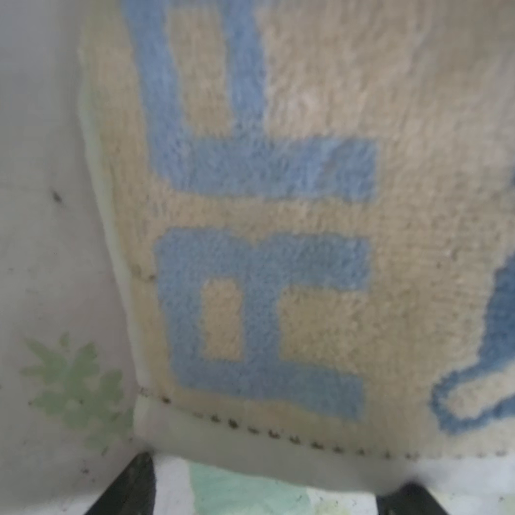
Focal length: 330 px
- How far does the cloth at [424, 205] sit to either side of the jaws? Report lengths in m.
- Right: 0.027 metres
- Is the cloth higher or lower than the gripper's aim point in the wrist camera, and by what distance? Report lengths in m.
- Up: 0.074 metres
